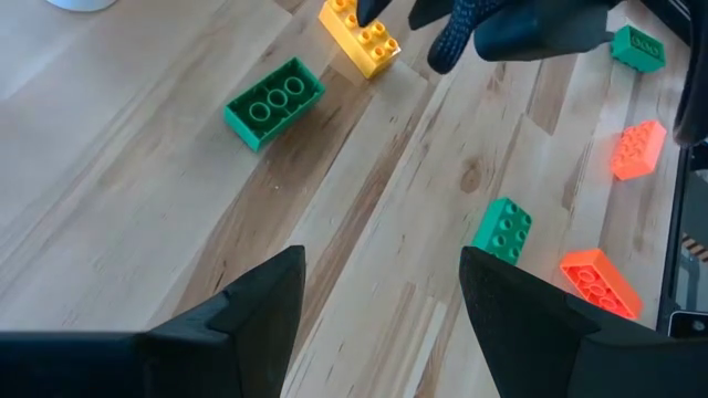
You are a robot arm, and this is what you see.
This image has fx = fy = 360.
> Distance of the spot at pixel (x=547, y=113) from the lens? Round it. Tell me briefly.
Around 37 cm.
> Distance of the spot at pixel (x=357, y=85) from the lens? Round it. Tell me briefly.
Around 29 cm.
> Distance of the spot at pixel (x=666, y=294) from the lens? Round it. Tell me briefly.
Around 37 cm.
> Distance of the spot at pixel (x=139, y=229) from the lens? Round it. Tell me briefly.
Around 21 cm.
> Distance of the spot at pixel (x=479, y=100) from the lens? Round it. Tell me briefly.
Around 34 cm.
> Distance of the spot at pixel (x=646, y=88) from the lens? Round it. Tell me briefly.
Around 45 cm.
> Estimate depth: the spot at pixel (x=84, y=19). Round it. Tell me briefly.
23 cm, roughly.
